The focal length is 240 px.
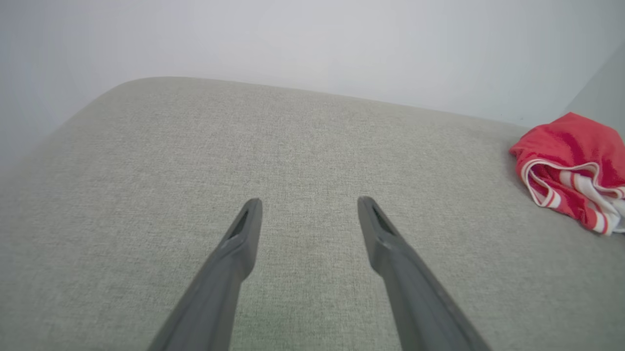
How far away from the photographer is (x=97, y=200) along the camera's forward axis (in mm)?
198

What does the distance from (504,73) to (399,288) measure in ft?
2.182

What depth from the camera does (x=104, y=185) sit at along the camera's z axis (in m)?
0.210

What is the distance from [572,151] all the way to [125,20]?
76.3 cm

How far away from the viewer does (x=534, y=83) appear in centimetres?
54.1

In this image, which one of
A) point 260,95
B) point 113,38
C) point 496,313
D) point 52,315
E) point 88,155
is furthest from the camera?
point 113,38

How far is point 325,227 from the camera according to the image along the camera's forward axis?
0.670 ft

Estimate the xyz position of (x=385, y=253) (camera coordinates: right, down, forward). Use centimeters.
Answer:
(2.4, 2.7, 7.7)

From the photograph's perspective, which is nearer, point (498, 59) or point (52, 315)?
point (52, 315)

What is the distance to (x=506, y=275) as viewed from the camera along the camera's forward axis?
19.4 centimetres

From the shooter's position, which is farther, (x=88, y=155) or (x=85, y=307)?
(x=88, y=155)

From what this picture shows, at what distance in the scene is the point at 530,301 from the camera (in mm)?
182

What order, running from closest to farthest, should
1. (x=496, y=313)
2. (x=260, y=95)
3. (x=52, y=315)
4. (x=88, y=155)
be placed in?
1. (x=52, y=315)
2. (x=496, y=313)
3. (x=88, y=155)
4. (x=260, y=95)

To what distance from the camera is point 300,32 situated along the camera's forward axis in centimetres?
47.5

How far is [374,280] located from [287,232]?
7.6cm

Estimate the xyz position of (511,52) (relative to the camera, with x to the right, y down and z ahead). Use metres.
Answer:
(0.431, -0.249, 0.494)

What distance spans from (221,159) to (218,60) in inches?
14.27

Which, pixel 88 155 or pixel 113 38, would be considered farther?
pixel 113 38

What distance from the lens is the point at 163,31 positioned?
473 mm

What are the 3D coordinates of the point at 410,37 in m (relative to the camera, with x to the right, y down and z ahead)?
(0.199, -0.264, 0.475)

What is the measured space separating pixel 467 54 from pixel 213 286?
2.050 ft

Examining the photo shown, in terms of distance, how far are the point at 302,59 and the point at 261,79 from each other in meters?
0.100

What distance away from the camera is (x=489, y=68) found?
1.695 feet
